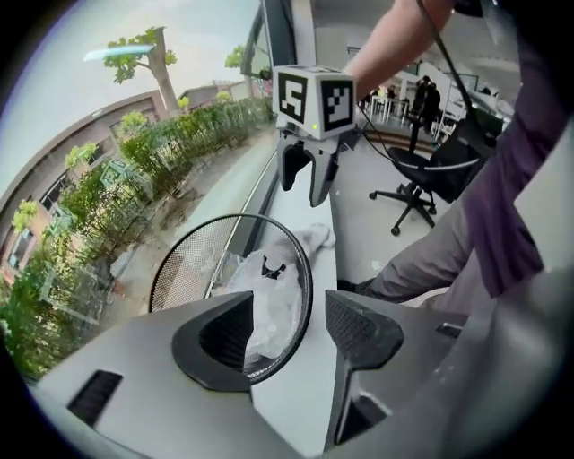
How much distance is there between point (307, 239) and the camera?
41.7 cm

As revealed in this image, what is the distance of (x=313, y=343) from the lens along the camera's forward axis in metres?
0.251

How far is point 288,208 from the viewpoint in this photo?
52.6cm

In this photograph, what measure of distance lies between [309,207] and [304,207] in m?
0.021

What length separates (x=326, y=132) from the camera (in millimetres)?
133

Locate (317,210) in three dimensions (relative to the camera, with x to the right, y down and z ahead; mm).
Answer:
(106, -63, 496)

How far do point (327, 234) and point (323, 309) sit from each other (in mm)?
225

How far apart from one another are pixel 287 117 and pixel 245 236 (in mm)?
333

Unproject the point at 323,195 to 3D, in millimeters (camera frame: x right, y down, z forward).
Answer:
(56, -52, 217)

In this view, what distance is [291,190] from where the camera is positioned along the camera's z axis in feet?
1.964

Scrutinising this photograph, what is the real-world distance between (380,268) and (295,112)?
41.45 inches

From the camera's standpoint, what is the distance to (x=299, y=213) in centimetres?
50.0

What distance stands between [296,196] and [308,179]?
136mm

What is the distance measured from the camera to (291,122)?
149 mm

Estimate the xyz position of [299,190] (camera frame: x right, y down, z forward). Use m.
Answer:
(0.043, -0.163, 0.589)

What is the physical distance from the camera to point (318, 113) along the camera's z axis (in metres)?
0.114

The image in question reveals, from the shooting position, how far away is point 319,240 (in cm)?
41.5
